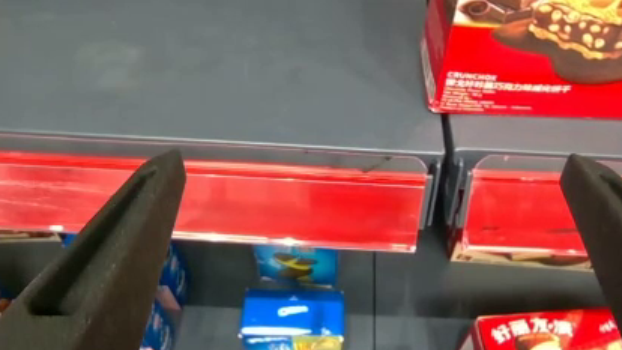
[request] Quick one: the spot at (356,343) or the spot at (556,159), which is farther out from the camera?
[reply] That's the spot at (356,343).
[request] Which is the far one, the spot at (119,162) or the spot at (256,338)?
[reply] My answer is the spot at (256,338).
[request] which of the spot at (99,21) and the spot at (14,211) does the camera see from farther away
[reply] The more distant is the spot at (99,21).
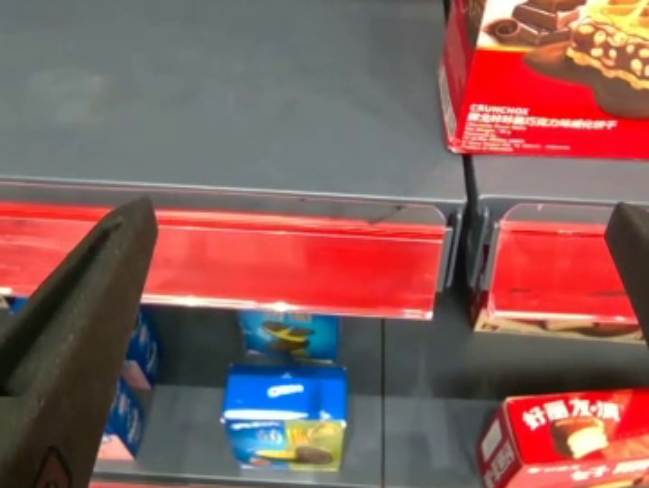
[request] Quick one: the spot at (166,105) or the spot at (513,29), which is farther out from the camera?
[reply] That's the spot at (166,105).
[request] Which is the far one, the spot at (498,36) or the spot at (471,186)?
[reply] My answer is the spot at (471,186).
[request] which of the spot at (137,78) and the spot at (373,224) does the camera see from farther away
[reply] The more distant is the spot at (137,78).
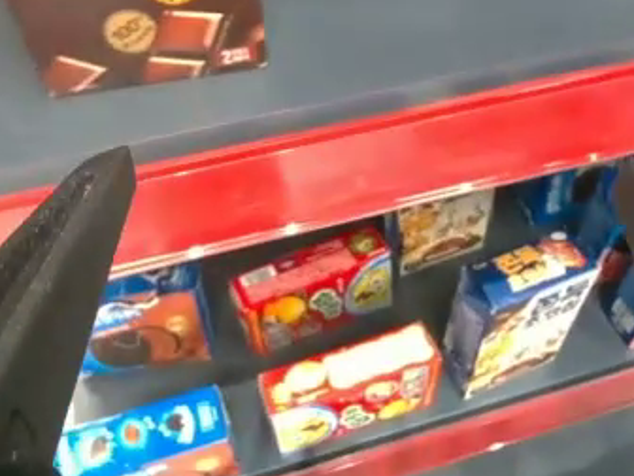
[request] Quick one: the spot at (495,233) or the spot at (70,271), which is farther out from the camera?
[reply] That's the spot at (495,233).
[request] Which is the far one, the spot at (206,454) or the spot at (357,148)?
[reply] My answer is the spot at (206,454).
